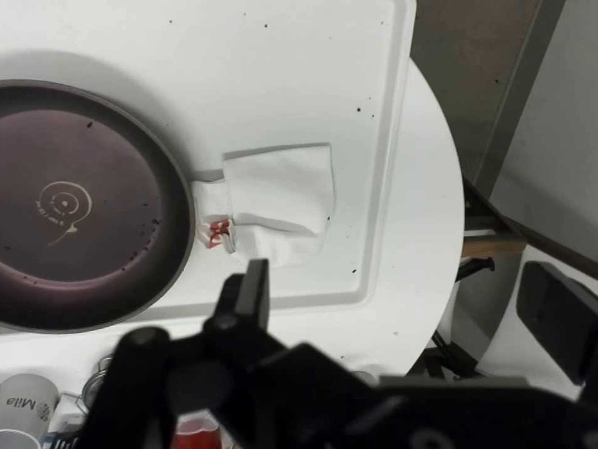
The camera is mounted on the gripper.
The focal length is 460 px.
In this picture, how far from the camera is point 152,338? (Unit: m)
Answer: 0.107 m.
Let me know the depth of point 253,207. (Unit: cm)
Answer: 60.8 cm.
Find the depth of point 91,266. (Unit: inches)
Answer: 23.6 in.
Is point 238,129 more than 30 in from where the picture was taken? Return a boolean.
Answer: False
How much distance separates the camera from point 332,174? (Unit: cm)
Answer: 61.3 cm.
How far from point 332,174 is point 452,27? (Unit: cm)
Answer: 93.8 cm.
